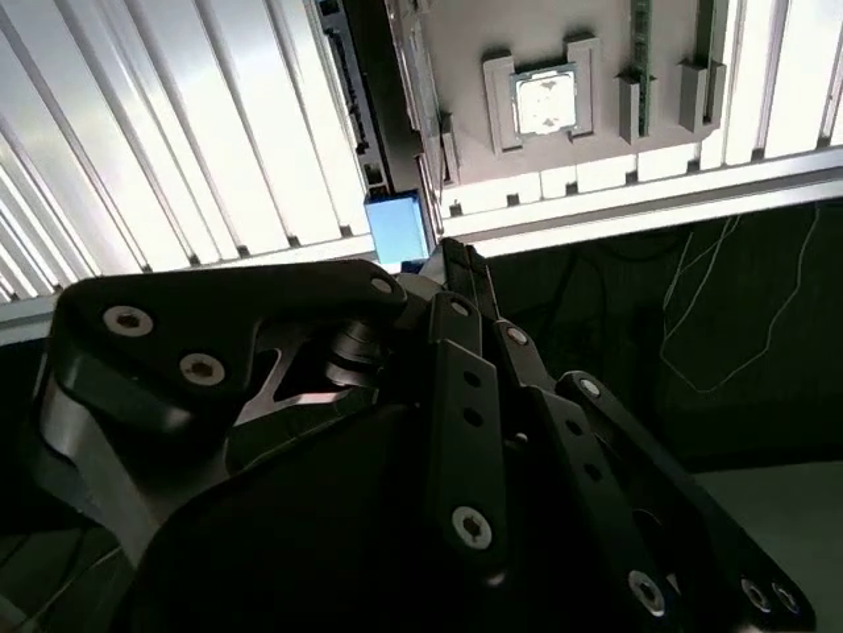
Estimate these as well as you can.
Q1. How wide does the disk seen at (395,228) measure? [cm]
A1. Close to 2.0 centimetres.

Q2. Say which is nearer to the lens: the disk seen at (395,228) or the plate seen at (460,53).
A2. Looks like the disk.

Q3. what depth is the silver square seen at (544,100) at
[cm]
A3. Somewhere near 30.0 centimetres.

